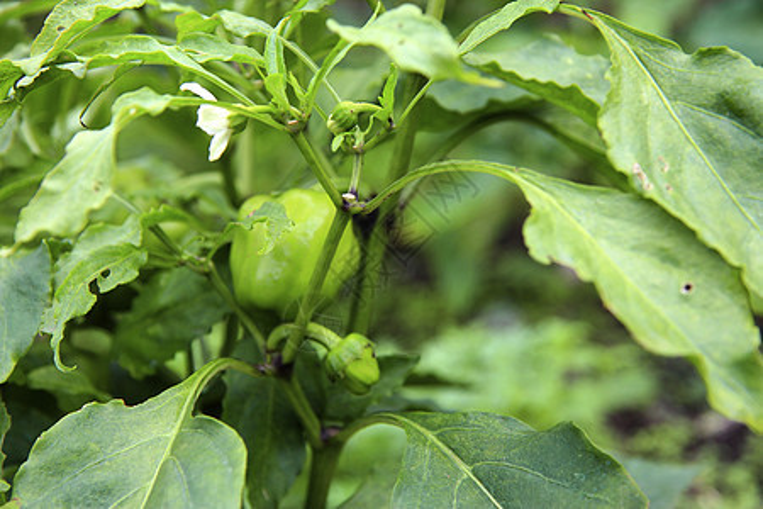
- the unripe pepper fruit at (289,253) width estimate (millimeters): 61
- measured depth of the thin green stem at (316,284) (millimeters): 528
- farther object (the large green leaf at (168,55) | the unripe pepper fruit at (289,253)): unripe pepper fruit
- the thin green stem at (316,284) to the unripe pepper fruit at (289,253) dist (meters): 0.042
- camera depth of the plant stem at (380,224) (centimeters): 58.6
